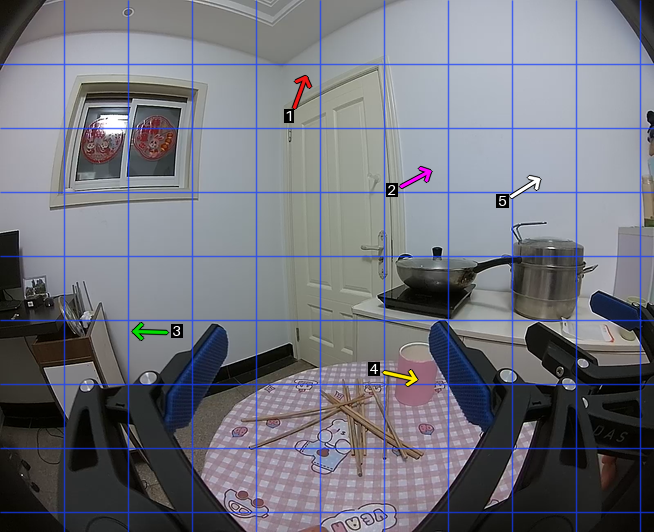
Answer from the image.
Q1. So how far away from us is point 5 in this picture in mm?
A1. approximately 745mm

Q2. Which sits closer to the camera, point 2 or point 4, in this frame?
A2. point 4

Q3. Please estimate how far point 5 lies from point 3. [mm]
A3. approximately 2220mm

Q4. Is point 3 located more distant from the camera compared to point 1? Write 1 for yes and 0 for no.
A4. 0

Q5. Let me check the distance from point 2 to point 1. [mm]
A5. approximately 1300mm

